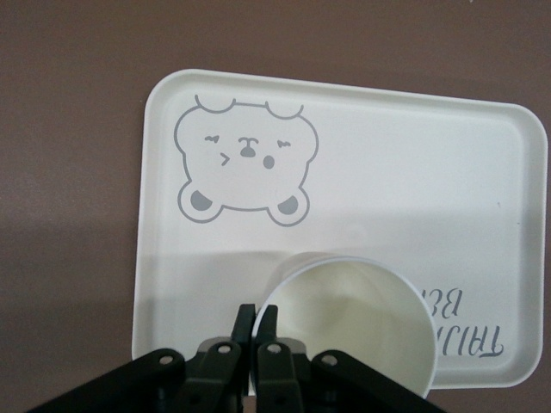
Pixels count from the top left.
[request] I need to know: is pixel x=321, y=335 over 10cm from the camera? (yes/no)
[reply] Yes.
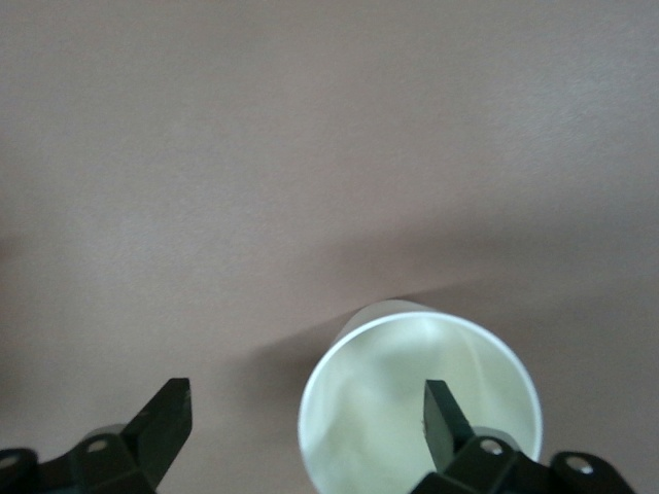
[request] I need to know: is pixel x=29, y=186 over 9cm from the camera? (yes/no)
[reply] Yes.
